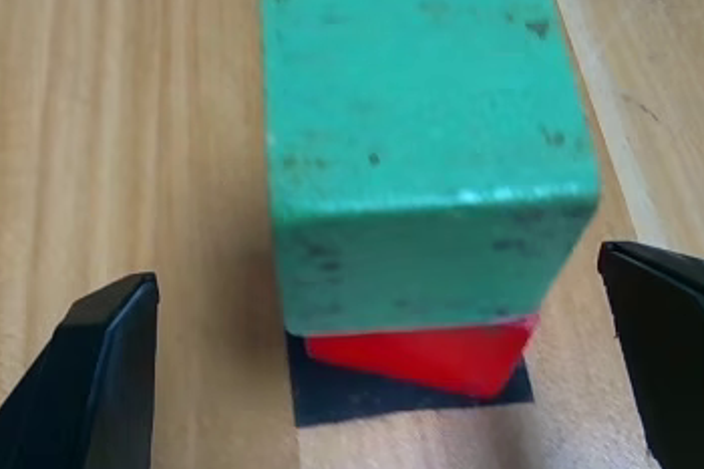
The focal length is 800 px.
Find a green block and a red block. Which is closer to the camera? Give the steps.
Green block: at (425, 137), depth: about 10.3 cm
Red block: at (423, 355), depth: about 15.0 cm
Depths: 10.3 < 15.0
Closer to the camera: green block
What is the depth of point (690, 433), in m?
0.097
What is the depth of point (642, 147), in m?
0.191
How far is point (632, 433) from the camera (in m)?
0.159
